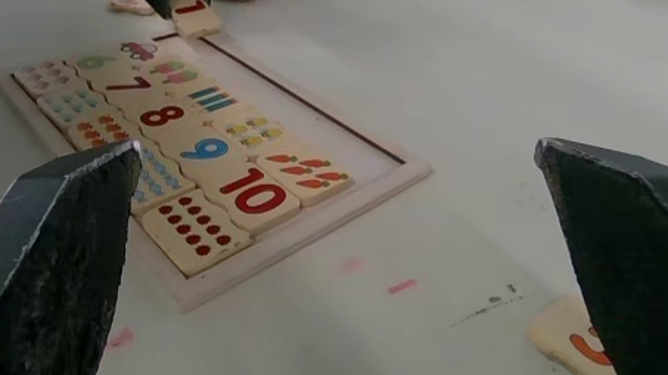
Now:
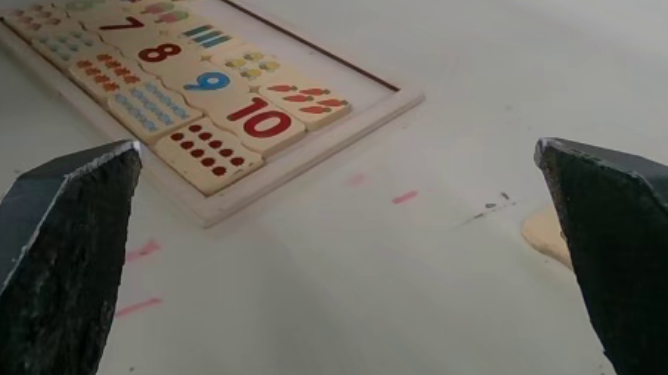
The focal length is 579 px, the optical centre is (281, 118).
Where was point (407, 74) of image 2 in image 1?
[414, 145]
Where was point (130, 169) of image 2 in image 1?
on the gripper
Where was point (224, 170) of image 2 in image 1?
[209, 249]
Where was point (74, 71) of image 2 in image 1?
[73, 134]
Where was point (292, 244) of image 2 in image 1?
[275, 336]
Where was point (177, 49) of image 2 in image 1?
[180, 112]
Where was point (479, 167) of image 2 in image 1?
[485, 252]
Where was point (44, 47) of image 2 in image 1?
[49, 108]
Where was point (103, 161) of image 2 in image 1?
on the gripper
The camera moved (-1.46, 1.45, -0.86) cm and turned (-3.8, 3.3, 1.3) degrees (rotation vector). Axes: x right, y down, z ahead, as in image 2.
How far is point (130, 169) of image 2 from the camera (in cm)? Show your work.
Match in image 1: it moves with the camera, so can't triangulate
Estimated depth ≈ 10.1 cm
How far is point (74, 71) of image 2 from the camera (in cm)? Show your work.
Match in image 1: (73, 134)
Lens distortion: small
With the camera's turn undone = (73, 134) rotated by (3.8, -3.3, -1.3) degrees = (34, 101)
Shift in x = 34 - 74 = -40 px
Pixels from centre = 34 - 281 = -247 px
Depth = (focal length · move right - pixels from centre · move ahead) / shift = (579 · (-1.46) - (-247) · (-0.86)) / (-40) = (-845.34 - 212.42) / (-40) = -1057.76 / (-40) = 26.4 cm
